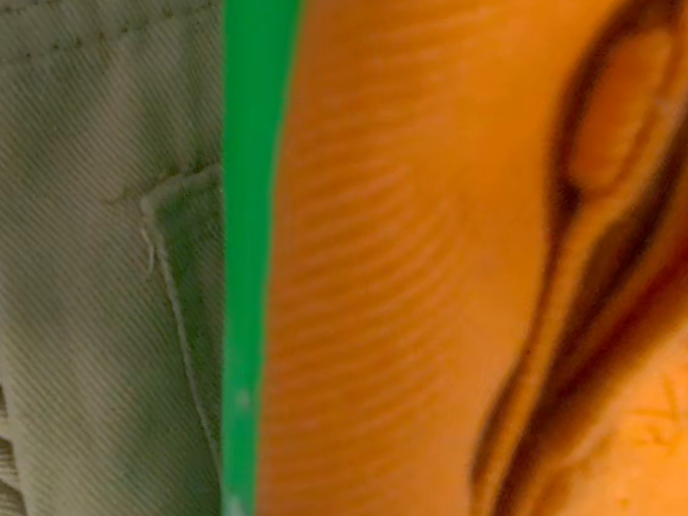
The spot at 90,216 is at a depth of 4.9 inches.
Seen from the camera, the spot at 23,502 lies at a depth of 5.2 inches.
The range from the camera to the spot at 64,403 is 5.0 inches.
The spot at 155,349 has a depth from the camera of 5.2 inches.
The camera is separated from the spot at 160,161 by 5.1 inches.
